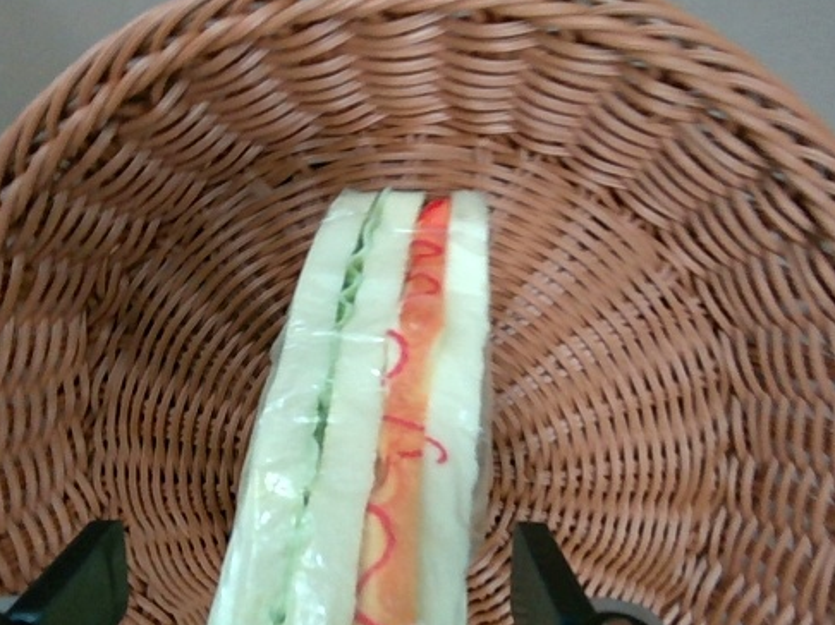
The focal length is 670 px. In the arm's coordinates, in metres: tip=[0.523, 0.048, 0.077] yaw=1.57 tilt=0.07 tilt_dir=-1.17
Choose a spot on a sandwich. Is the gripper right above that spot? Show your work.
Sandwich: at (370, 466)
Going straight down, the gripper lands at: (324, 532)
Error right in the picture ≈ 0.013 m
Error up in the picture ≈ 0.024 m
Picture right, in the arm's axes = (cos(yaw), sin(yaw)) = (cos(1.57), sin(1.57)) = (0.001, 1.000)
Picture up, in the arm's axes = (-sin(yaw), cos(yaw)) = (-1.000, 0.001)
Move = error right × picture right + error up × picture up = 0.013 × (0.001, 1.000) + 0.024 × (-1.000, 0.001) = (-0.024, 0.013) m
Target = tip + move = (0.523, 0.048) + (-0.024, 0.013) = (0.499, 0.061) m
Length of the move = √((-0.024)² + 0.013²) = 0.027 m
Lined up (within 0.02 m)? 0.027 ≥ 0.02, so no
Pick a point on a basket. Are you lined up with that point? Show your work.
Basket: at (79, 292)
Going straight down, the gripper lands at: (324, 532)
Error right in the picture ≈ -0.084 m
Error up in the picture ≈ 0.052 m
Picture right, in the arm's axes = (cos(yaw), sin(yaw)) = (cos(1.57), sin(1.57)) = (0.001, 1.000)
Picture up, in the arm's axes = (-sin(yaw), cos(yaw)) = (-1.000, 0.001)
Move = error right × picture right + error up × picture up = -0.084 × (0.001, 1.000) + 0.052 × (-1.000, 0.001) = (-0.052, -0.084) m
Target = tip + move = (0.523, 0.048) + (-0.052, -0.084) = (0.471, -0.036) m
Length of the move = √((-0.052)² + (-0.084)²) = 0.099 m
Lined up (within 0.02 m)? 0.099 ≥ 0.02, so no
